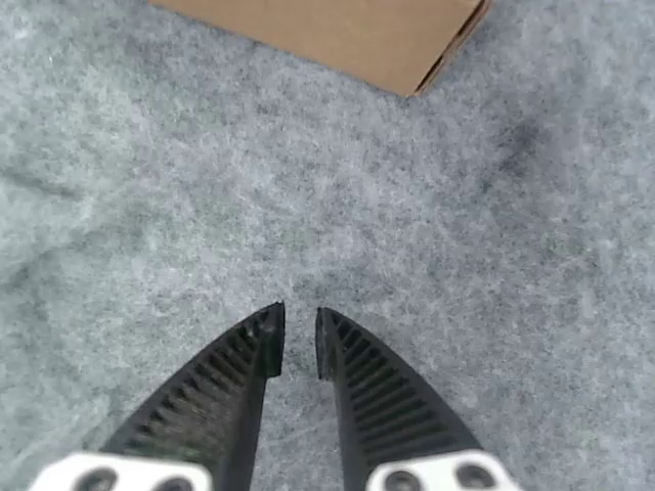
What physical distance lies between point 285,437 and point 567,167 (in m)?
0.127

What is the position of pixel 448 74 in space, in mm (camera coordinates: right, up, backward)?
(37, 57, -154)

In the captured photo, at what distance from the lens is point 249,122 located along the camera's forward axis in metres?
0.145

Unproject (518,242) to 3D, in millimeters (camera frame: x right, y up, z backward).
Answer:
(60, 1, -152)

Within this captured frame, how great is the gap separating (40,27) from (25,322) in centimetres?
8.9

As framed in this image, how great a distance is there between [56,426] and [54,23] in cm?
11.9

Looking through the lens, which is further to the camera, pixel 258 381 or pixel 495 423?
pixel 495 423

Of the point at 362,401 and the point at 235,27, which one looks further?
the point at 235,27

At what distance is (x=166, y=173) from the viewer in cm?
14.0

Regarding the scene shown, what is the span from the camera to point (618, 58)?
0.161m

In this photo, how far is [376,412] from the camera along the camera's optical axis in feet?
0.301

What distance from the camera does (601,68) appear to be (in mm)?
160

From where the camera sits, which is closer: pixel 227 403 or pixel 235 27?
pixel 227 403

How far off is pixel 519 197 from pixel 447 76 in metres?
0.047

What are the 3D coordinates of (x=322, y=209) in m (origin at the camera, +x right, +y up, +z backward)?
(-0.004, 0.012, -0.145)

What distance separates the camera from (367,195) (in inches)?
5.81

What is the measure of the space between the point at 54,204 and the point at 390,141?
10.2 cm

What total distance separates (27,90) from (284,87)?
76 mm

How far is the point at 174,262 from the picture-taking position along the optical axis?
0.453ft

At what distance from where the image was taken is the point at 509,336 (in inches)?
5.88

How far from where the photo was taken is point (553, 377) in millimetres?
150
